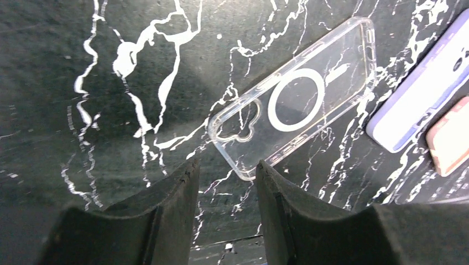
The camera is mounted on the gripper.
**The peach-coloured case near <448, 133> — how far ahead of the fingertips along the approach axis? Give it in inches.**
5.1 in

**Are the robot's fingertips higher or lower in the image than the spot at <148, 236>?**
higher

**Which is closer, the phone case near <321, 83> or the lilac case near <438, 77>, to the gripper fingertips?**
the phone case

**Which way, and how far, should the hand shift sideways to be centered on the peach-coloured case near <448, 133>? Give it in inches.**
12.1 in right

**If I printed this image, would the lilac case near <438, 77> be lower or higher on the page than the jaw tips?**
higher

